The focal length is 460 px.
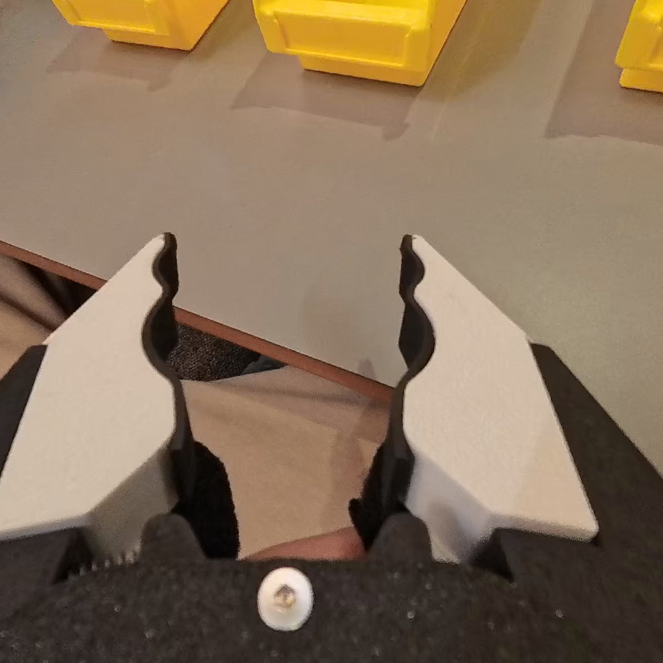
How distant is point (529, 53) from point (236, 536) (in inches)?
11.85

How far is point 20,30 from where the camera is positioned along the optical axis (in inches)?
13.82

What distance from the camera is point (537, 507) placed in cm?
6.8

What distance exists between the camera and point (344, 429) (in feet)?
0.784

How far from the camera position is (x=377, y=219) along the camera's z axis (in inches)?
9.09

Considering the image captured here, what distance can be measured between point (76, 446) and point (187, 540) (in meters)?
0.024

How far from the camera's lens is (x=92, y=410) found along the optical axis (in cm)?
7.5

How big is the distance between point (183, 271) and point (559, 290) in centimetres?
17.9

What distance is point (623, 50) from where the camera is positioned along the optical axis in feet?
0.671

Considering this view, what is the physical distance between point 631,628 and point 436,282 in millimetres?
68

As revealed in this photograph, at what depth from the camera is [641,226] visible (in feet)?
0.689

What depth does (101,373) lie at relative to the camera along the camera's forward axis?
81 millimetres

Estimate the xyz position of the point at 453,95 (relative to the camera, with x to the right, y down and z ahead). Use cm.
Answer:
(6.9, -13.6, 25.4)

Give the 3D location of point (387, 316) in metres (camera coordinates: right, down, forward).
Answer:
(0.024, -0.009, 0.211)

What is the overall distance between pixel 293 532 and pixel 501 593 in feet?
0.585

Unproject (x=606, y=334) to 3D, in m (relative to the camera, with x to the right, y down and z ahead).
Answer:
(0.109, -0.001, 0.196)

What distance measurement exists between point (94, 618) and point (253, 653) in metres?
0.017

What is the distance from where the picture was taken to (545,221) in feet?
0.714
